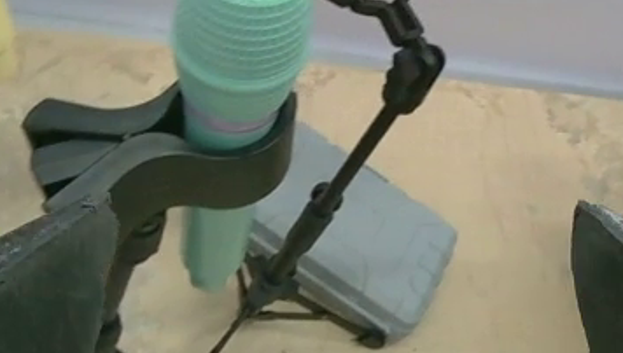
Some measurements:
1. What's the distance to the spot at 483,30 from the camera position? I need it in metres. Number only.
0.854
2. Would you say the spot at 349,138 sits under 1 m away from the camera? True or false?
true
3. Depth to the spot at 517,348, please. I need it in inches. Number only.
26.6
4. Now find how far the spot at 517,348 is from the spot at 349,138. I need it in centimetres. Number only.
25.2
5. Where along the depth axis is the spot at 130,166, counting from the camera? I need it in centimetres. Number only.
26.5
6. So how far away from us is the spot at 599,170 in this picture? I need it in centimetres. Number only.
87.2
